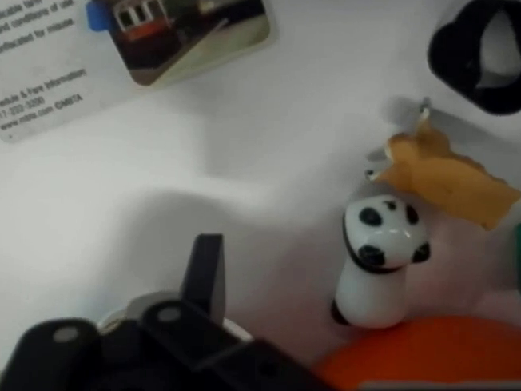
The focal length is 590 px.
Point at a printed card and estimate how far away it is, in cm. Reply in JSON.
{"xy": [37, 37], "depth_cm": 15.7}
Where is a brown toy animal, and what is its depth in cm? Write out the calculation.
Location: (451, 184)
Endpoints: (390, 138), (496, 226)
Size in pixels = √((496 − 390)² + (226 − 138)²) = 138 px
Real size ≈ 4.3 cm
Depth = focal length × real size ÷ size in pixels = 590 × 4.3 ÷ 138 = 18.4 cm
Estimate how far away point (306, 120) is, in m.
0.17
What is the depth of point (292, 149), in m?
0.18
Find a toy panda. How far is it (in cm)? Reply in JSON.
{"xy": [376, 293], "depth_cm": 18.7}
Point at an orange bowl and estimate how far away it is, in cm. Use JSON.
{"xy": [451, 349], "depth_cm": 19.1}
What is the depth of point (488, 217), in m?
0.17
